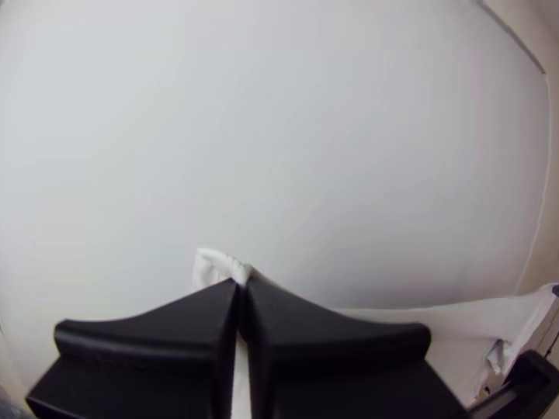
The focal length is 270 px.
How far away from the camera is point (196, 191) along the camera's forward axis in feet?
1.04

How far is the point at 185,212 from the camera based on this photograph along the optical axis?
0.32 metres

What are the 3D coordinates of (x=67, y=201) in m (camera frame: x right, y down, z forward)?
(-0.324, -0.014, 0.321)

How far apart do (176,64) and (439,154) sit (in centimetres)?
36.6

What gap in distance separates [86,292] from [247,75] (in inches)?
16.18

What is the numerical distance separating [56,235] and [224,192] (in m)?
0.31

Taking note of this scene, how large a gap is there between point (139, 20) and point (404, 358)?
45.9 cm

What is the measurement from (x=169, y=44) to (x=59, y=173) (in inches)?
10.35

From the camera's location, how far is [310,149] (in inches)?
12.22

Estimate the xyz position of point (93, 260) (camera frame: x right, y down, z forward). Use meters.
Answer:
(-0.280, 0.079, 0.332)

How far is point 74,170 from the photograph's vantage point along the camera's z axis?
0.31 m

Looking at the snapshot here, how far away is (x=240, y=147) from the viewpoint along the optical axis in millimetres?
310

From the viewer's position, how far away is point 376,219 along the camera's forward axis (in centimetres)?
31.8

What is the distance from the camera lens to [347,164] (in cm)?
31.1

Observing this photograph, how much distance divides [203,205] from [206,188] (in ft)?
0.07

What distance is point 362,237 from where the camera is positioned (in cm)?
32.1

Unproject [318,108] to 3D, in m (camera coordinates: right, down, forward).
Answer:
(0.049, -0.121, 0.305)

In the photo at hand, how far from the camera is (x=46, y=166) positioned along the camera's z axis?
1.026ft
